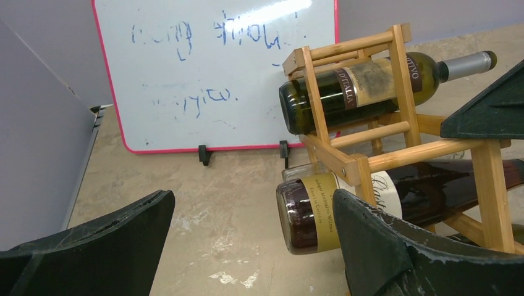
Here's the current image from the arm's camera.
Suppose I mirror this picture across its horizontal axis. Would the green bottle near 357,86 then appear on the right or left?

right

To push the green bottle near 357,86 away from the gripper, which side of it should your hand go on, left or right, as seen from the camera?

left

